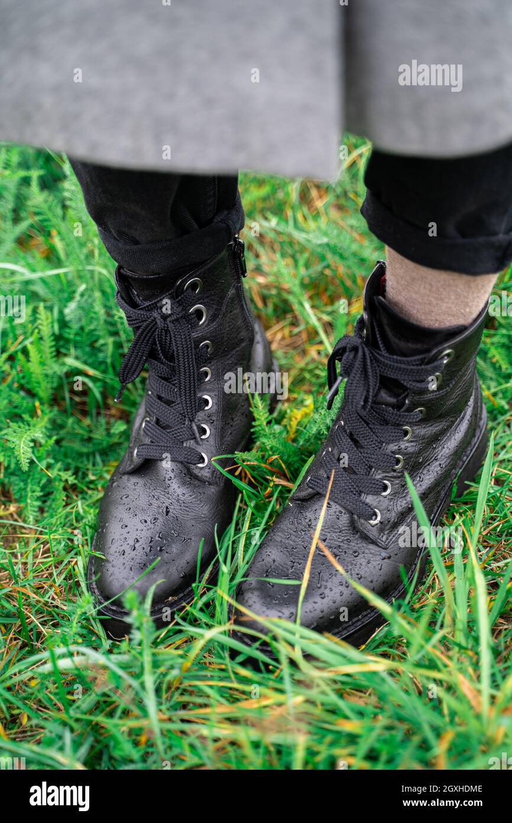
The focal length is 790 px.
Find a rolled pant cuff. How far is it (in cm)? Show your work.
Location: (170, 250)
Edge pixels: (113, 257), (233, 237)
Size in pixels = sqrt((233 - 113)^2 + (257 - 237)^2) = 122 px
Actual size: about 9.0 cm
Distance = focal length * actual size / size in pixels = 790 * 9.0 / 122 = 58.3 cm
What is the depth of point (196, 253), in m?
0.592
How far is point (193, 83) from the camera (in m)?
0.409
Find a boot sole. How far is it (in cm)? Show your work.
Location: (178, 603)
Edge pixels: (109, 635), (277, 365)
Size in pixels = sqrt((277 - 109)^2 + (635 - 365)^2) = 318 px
Actual size: about 24.5 cm
Distance = focal length * actual size / size in pixels = 790 * 24.5 / 318 = 60.9 cm
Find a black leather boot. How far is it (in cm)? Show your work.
Location: (177, 434)
Edge pixels: (121, 635), (236, 240)
Size in pixels = sqrt((236 - 121)^2 + (635 - 240)^2) = 411 px
Actual size: about 33.0 cm
Distance = focal length * actual size / size in pixels = 790 * 33.0 / 411 = 63.4 cm
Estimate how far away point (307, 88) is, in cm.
40.5
